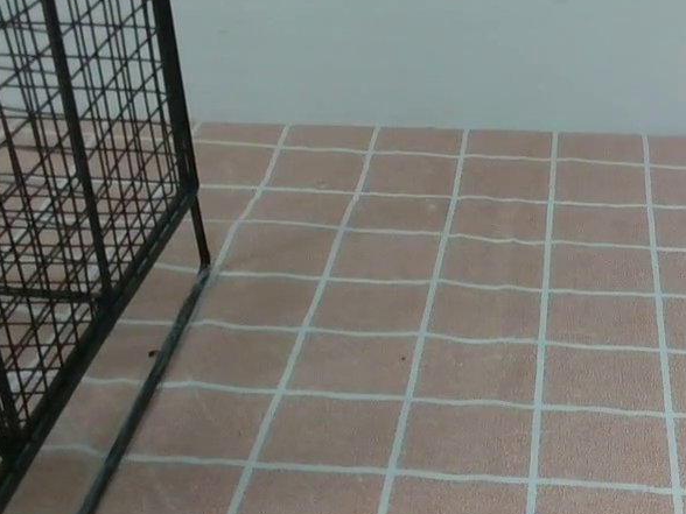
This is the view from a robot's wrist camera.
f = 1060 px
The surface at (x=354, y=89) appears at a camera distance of 61.1 cm.
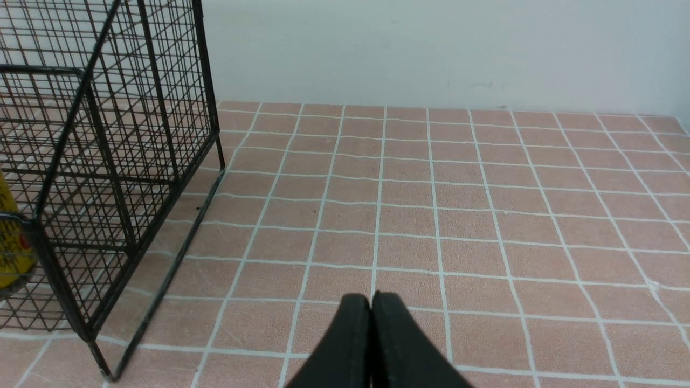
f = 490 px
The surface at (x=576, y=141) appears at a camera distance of 53.9 cm.
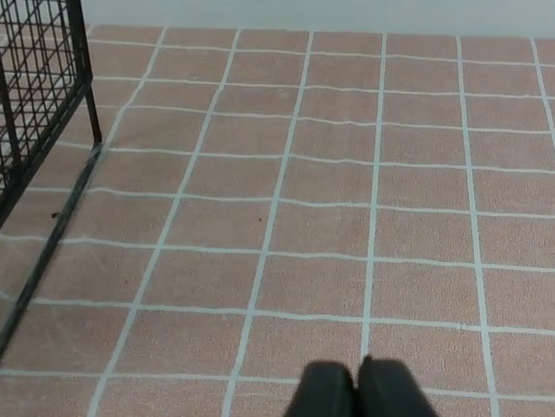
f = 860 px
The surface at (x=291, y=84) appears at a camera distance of 54.0 cm.
